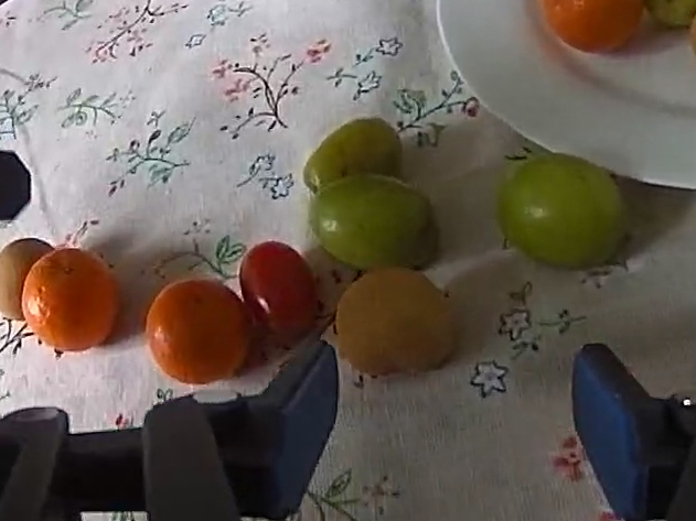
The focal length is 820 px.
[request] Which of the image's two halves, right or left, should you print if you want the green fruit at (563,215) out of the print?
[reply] left
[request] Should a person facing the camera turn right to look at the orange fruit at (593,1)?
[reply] no
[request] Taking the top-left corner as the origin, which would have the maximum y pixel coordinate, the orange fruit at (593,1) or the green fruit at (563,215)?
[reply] the green fruit
